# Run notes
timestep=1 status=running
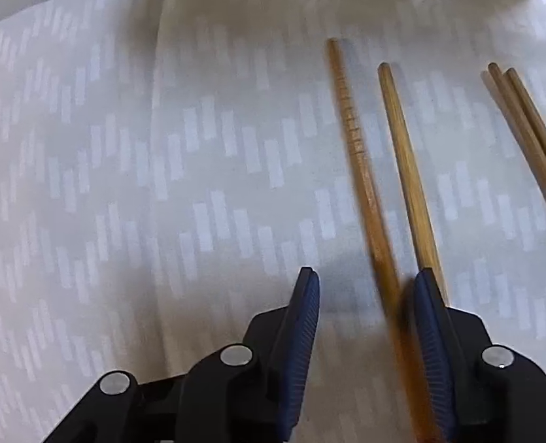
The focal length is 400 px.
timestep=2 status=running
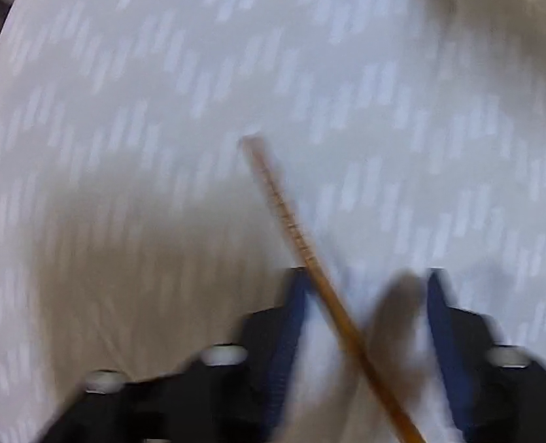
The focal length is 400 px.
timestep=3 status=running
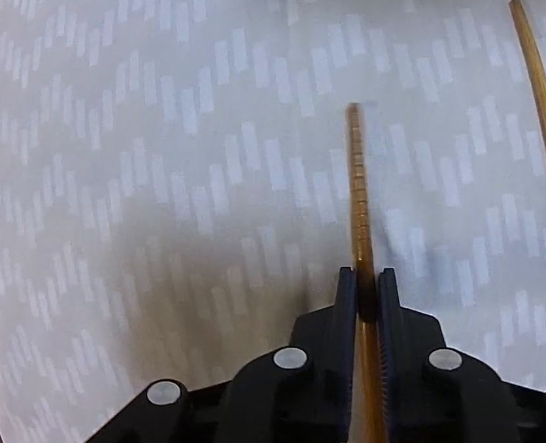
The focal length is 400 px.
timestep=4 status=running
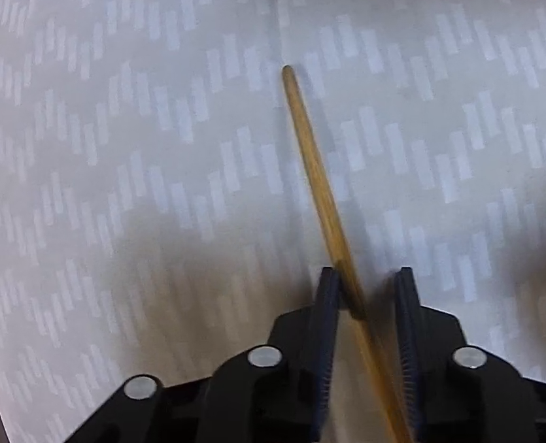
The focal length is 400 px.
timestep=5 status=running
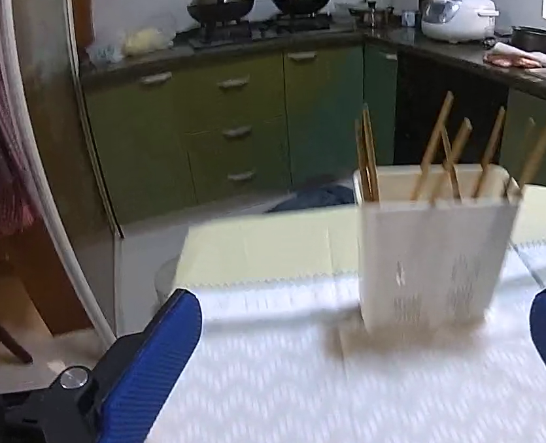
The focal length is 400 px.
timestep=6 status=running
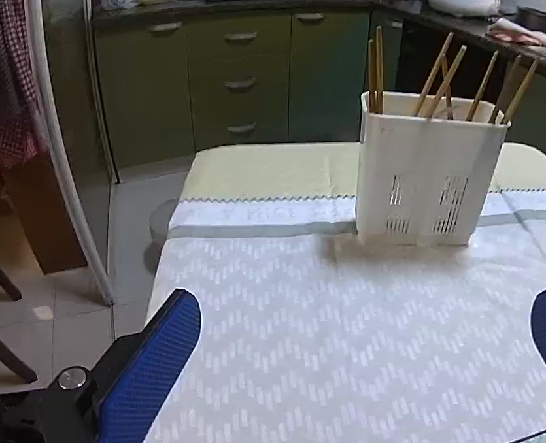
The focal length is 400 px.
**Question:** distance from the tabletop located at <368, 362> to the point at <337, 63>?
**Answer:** roughly 1.751 m

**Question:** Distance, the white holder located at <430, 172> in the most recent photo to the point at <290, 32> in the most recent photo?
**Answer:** roughly 1.525 m

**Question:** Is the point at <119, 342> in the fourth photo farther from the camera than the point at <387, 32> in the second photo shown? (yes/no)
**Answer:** yes

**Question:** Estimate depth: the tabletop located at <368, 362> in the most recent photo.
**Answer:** roughly 0.321 m

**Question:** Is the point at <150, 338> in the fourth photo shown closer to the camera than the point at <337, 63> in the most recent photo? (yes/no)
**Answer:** yes

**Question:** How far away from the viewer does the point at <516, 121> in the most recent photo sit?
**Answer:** roughly 1.044 m

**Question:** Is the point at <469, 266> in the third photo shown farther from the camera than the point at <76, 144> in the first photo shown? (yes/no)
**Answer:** no

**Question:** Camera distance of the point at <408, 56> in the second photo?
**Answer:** roughly 0.125 m

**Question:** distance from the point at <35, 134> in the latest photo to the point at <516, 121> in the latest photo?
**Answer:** roughly 1.476 m

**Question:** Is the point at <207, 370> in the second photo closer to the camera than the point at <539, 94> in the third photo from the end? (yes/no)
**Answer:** yes

